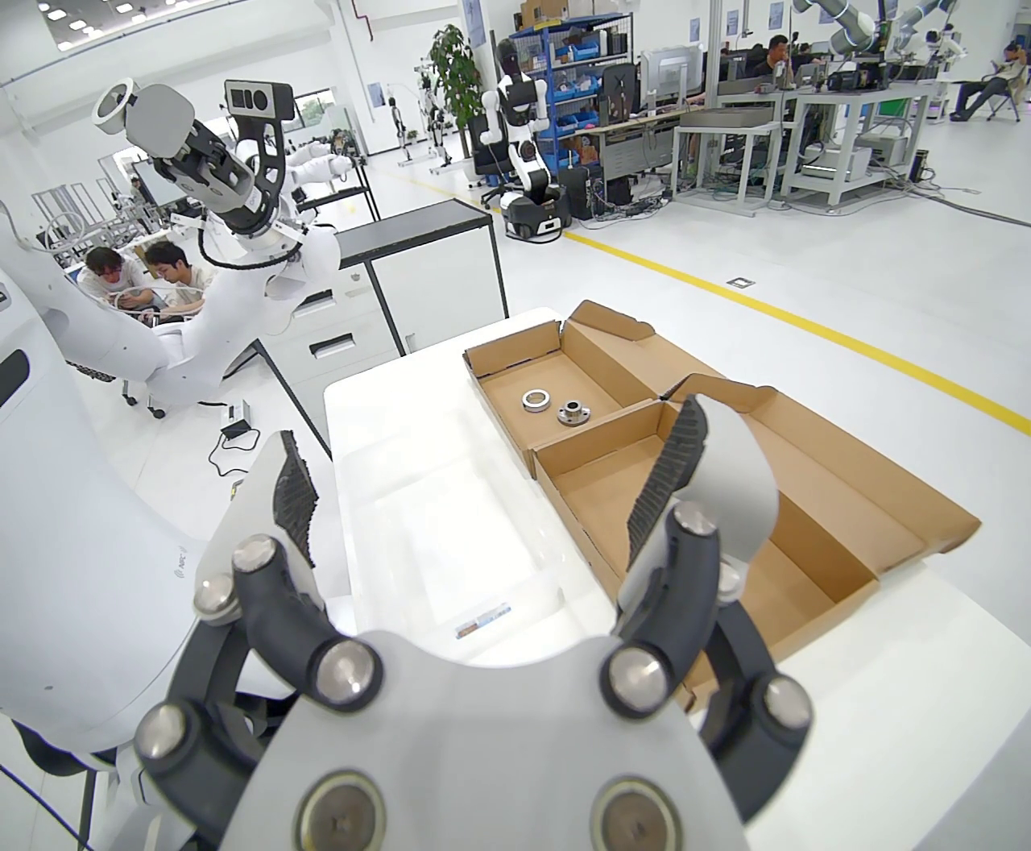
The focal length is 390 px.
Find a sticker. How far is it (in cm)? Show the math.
Location: (503, 610)
Edges: (456, 635), (510, 606)
Apparent span = sqrt((510 - 456)^2 + (635 - 606)^2) = 61 px
Real span ≈ 6.8 cm
Depth = focal length * real span / apparent span = 390 * 6.8 / 61 = 43.5 cm
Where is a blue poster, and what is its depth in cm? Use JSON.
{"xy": [474, 39], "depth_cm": 437.0}
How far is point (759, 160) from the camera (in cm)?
360.0
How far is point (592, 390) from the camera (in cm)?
71.8
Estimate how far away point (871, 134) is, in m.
3.222
